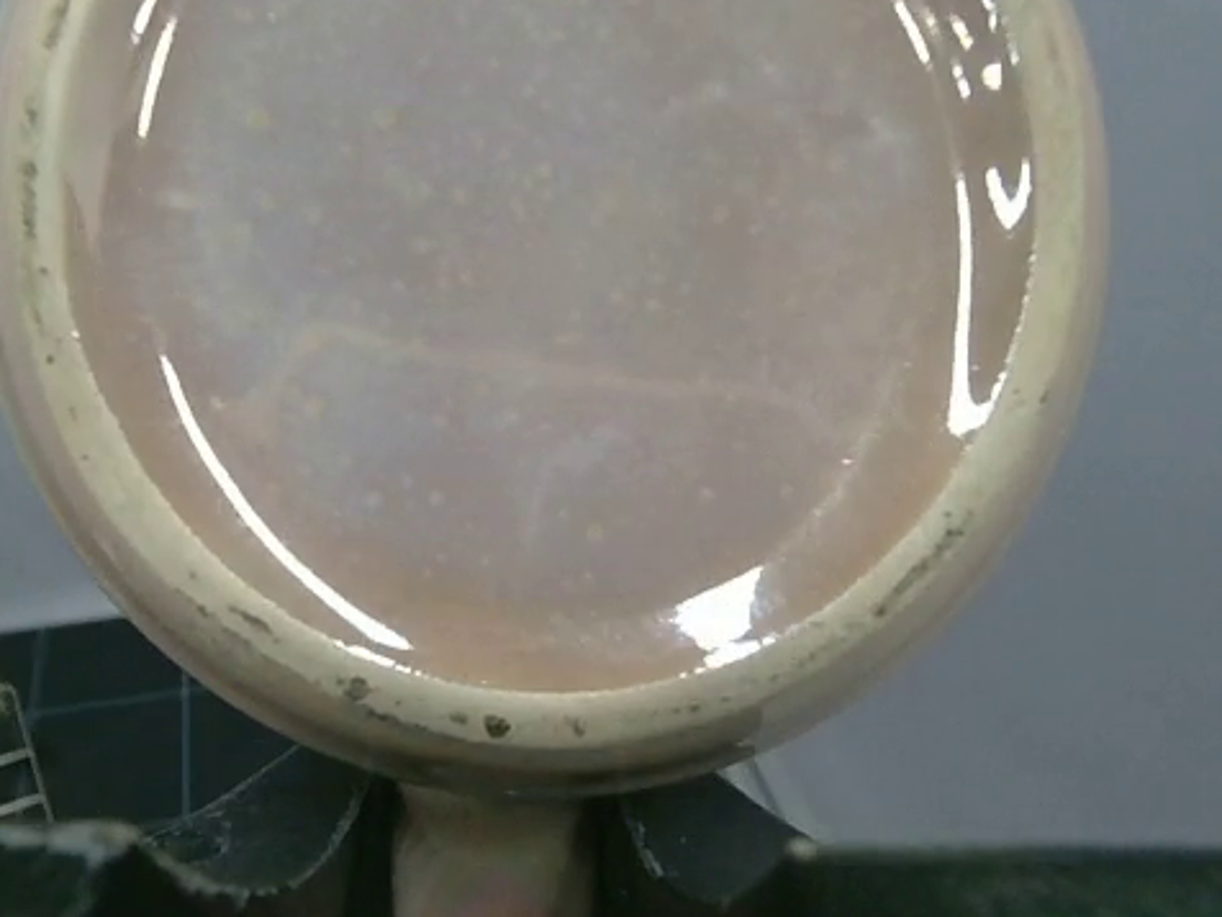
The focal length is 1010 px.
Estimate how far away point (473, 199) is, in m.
0.07
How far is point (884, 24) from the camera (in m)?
0.08
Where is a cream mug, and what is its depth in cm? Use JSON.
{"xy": [540, 337], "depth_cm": 7.4}
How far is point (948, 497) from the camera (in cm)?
7.4
